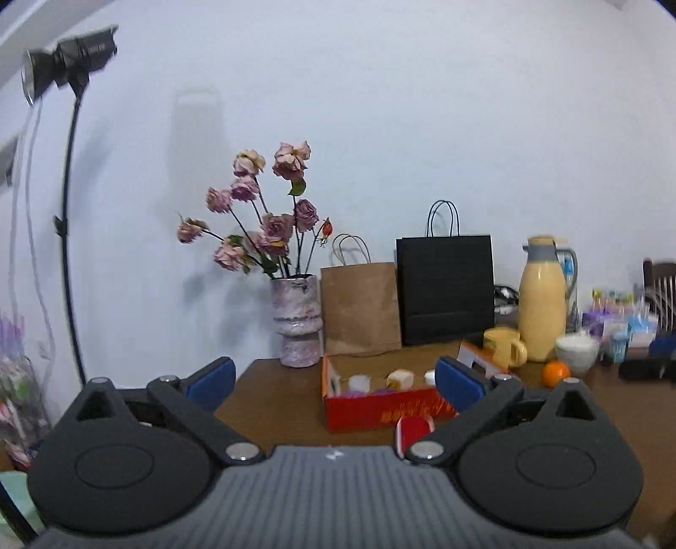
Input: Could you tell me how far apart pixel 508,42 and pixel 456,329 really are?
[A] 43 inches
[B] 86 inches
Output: [A]
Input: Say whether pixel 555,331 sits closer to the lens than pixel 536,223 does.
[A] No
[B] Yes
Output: [B]
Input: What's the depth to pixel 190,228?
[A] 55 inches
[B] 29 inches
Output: [B]
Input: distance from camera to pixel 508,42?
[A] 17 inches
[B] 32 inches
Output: [B]
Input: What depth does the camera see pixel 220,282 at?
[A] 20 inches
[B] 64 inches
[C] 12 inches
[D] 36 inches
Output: [D]
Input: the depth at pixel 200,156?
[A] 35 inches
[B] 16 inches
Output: [A]
